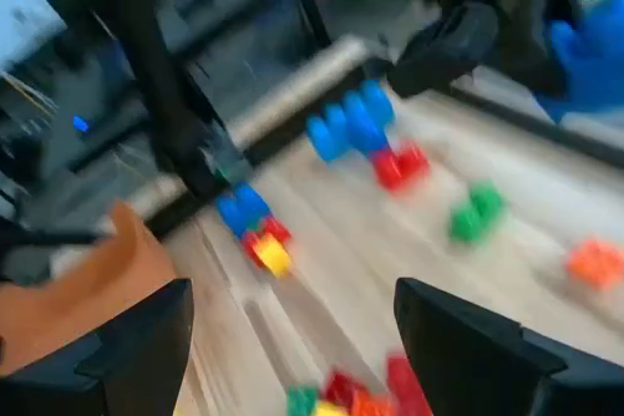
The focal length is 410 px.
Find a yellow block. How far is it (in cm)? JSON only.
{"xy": [273, 255], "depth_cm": 52.4}
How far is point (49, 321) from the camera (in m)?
0.64
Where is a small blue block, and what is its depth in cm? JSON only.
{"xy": [379, 104], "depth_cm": 58.1}
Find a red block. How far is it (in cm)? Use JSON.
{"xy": [343, 385], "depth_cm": 38.2}
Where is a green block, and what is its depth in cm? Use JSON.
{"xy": [300, 396], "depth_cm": 39.7}
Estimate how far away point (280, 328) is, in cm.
48.1
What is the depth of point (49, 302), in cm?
62.8
